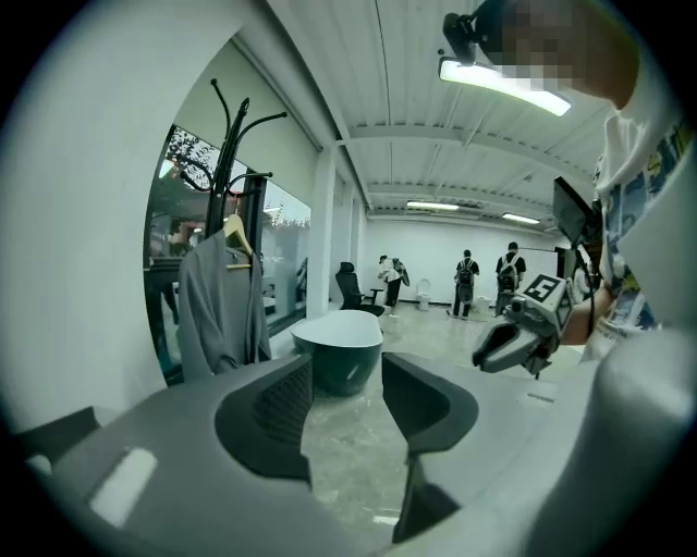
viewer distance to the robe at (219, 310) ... 319 millimeters.
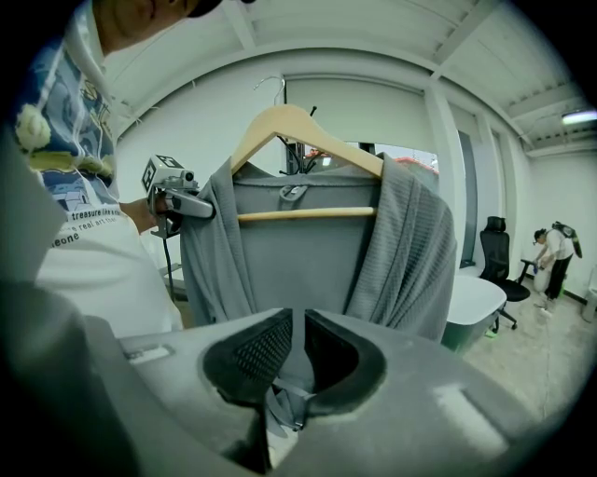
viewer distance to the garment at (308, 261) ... 192 millimeters.
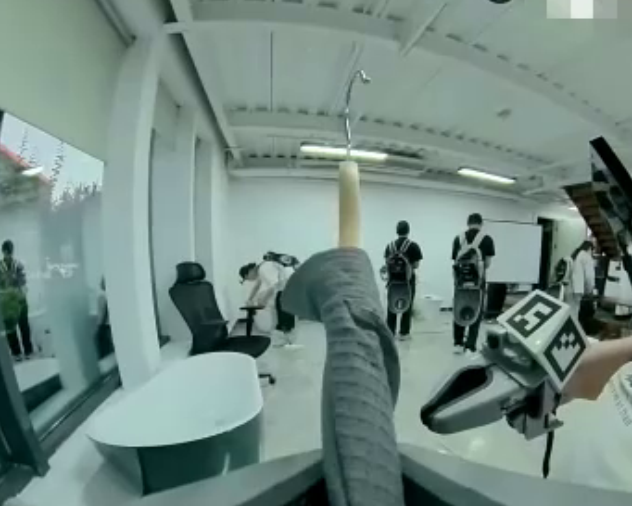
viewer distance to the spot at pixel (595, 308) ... 3050 millimeters.
